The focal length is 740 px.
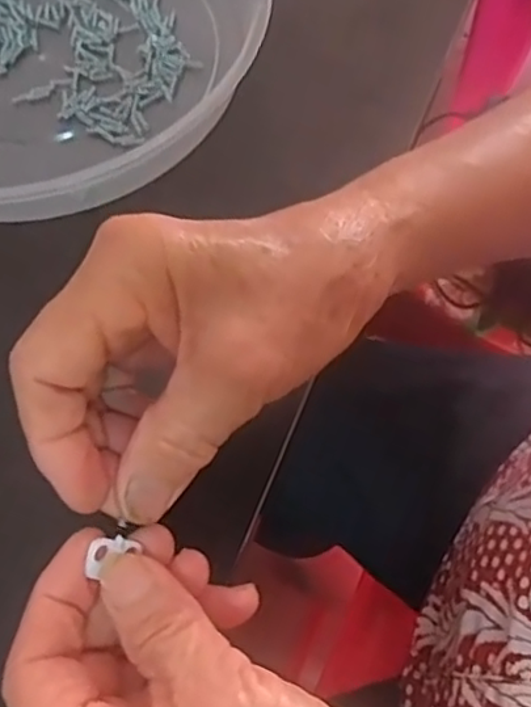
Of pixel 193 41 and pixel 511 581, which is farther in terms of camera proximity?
pixel 193 41

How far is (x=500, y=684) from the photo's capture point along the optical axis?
11.69 inches

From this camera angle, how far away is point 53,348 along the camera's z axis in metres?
0.197

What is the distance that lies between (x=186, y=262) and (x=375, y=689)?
0.382 m

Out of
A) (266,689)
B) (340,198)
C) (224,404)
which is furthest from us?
(340,198)

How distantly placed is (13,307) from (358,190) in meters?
0.179

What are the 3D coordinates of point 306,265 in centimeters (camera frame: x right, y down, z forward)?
(1.1, -2.4, 20.8)

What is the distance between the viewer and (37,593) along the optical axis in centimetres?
20.3

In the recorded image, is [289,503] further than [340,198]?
Yes

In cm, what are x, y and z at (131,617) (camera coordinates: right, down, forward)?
(-3.7, 7.4, 20.5)

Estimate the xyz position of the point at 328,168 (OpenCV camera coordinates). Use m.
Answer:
(0.030, -0.089, 0.367)

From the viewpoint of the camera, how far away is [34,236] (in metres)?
0.344

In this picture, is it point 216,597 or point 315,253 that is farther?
point 216,597

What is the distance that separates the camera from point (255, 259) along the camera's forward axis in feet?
0.669

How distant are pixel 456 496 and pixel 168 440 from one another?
311 millimetres

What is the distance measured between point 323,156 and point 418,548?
0.867ft

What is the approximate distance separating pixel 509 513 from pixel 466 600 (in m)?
0.046

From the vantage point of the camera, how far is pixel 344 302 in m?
0.211

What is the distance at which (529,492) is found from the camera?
13.43 inches

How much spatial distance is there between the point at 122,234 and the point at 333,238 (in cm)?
6.0

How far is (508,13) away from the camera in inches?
36.96

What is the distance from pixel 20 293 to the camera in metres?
0.339

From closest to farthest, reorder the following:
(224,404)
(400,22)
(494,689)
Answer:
(224,404) → (494,689) → (400,22)
